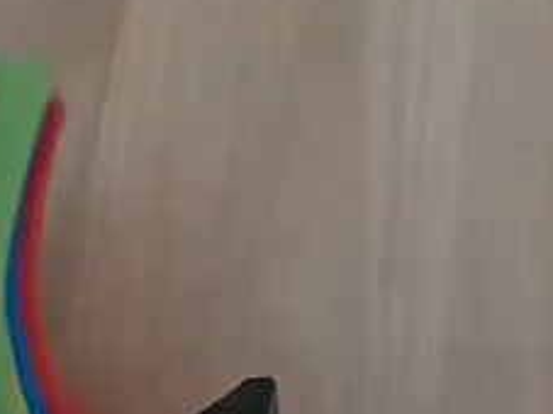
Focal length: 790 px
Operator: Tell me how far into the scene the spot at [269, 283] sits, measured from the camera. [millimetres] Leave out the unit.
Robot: 195
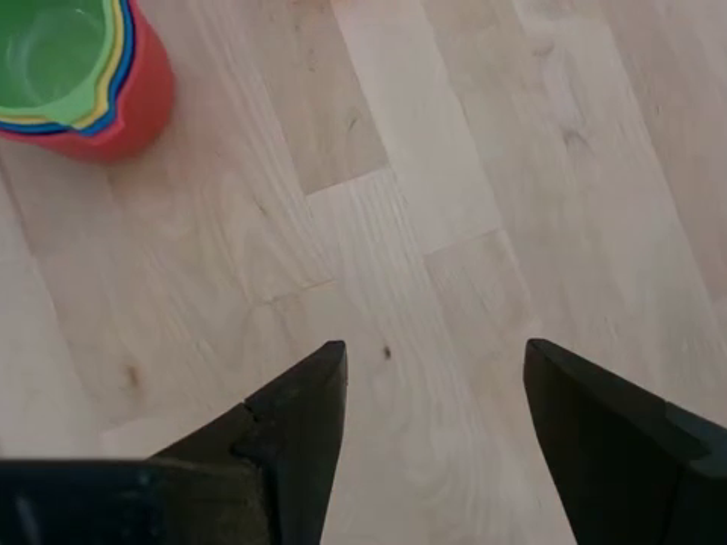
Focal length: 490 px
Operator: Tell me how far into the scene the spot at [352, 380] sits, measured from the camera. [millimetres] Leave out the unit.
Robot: 258
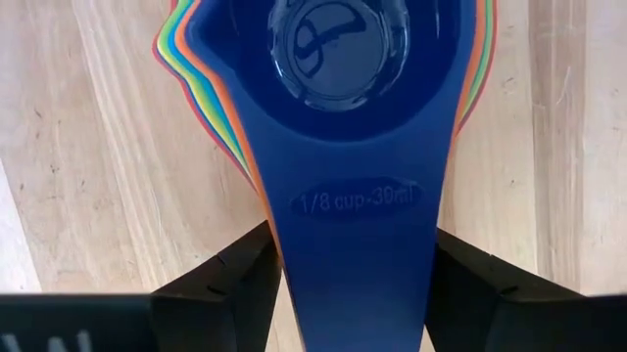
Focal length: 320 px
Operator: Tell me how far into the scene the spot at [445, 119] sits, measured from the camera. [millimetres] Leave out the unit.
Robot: 67
